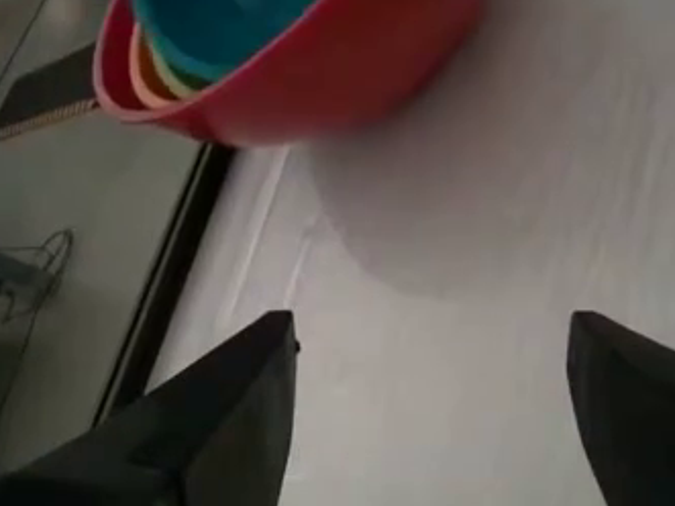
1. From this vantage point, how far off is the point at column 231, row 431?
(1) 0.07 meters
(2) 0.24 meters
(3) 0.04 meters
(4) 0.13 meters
(1) 0.07 meters
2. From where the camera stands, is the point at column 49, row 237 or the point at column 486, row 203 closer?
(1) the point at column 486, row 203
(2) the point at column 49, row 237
(1) the point at column 486, row 203
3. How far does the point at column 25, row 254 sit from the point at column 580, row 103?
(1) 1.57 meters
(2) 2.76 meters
(2) 2.76 meters
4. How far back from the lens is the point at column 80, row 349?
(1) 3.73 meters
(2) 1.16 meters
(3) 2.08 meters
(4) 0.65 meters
(3) 2.08 meters
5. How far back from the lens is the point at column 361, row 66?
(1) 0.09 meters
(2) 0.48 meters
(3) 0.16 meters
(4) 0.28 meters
(4) 0.28 meters
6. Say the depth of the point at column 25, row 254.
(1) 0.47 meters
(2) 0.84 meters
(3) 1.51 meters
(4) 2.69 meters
(4) 2.69 meters
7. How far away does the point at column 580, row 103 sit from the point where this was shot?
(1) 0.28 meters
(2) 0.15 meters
(1) 0.28 meters
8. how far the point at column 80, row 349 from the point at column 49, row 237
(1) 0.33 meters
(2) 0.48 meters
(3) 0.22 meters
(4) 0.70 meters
(4) 0.70 meters
